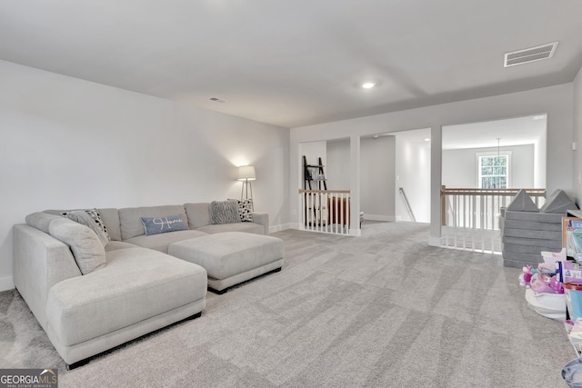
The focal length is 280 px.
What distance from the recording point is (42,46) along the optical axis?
2648 mm

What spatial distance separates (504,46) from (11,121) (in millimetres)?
5075

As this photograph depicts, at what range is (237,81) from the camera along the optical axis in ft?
11.6

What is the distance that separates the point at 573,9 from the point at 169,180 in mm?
4772

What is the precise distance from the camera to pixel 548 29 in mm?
2361

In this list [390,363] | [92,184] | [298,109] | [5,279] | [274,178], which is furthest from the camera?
[274,178]

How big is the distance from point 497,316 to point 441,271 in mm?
1188

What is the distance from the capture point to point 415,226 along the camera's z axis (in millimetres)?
6863

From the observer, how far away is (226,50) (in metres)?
2.74

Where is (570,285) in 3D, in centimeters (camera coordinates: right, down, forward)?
(203, 67, 203)

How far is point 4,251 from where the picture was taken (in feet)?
9.71

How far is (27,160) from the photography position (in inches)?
121

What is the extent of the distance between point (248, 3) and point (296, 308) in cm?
243

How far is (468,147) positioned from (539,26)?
353 inches

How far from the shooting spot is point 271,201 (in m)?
6.23

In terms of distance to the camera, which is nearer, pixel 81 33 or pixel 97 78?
pixel 81 33

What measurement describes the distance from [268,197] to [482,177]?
8574mm

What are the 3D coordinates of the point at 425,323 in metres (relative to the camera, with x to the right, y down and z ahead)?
(1.03, 1.00, 2.15)

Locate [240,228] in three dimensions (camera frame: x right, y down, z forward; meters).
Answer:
(-0.77, 0.53, 4.28)

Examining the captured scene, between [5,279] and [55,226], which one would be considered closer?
[55,226]

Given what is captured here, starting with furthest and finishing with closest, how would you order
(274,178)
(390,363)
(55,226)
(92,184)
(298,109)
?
(274,178), (298,109), (92,184), (55,226), (390,363)

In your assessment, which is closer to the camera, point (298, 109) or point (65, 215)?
point (65, 215)

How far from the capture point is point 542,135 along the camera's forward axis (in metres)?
7.45
